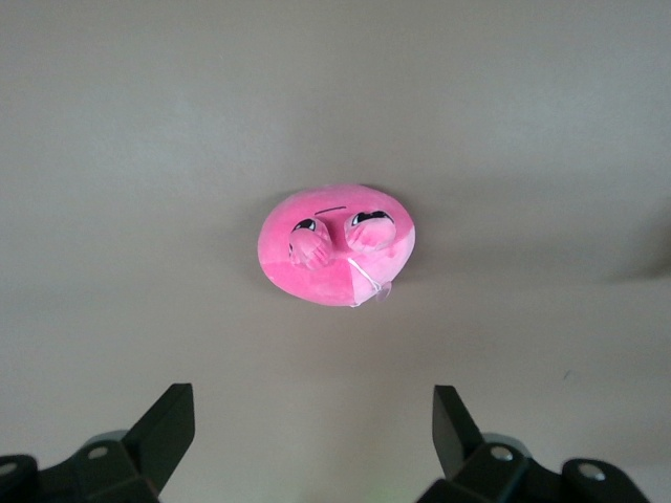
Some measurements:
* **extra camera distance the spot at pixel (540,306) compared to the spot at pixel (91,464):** 19.6 inches
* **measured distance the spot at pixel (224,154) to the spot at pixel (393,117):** 9.1 inches
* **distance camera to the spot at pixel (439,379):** 24.7 inches
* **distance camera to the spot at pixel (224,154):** 21.5 inches
